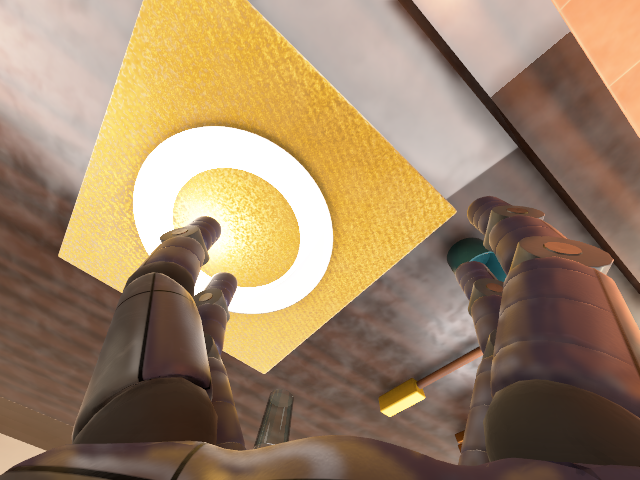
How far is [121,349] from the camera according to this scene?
0.162 feet

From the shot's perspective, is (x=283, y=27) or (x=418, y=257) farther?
(x=418, y=257)

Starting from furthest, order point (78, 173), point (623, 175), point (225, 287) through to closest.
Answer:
point (78, 173) → point (623, 175) → point (225, 287)

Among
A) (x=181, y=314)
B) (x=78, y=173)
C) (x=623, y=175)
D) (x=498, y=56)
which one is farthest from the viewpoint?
(x=78, y=173)

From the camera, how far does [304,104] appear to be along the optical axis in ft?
0.883

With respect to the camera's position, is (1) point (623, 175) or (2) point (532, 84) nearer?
(2) point (532, 84)

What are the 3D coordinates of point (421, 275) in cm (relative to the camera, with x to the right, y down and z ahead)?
(16.7, 5.9, 37.1)

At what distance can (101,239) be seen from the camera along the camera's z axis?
0.369 meters

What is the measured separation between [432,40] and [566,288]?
304mm

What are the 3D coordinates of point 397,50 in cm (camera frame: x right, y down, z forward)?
(8.7, -21.2, 25.2)

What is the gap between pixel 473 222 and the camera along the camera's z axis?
129 mm

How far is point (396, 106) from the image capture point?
27.4 centimetres

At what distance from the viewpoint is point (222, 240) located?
1.163 feet

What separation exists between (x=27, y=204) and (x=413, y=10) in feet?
2.006

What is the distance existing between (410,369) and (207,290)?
475mm

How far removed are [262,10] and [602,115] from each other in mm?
390

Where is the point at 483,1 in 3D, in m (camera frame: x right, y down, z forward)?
(0.157, -0.229, 0.216)

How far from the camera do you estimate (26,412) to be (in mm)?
934

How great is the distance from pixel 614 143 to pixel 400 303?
32.8cm

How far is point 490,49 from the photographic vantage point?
23.1 cm

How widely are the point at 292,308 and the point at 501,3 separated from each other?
0.456 metres

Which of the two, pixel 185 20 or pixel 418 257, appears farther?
pixel 418 257

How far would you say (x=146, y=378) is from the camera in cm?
4.3
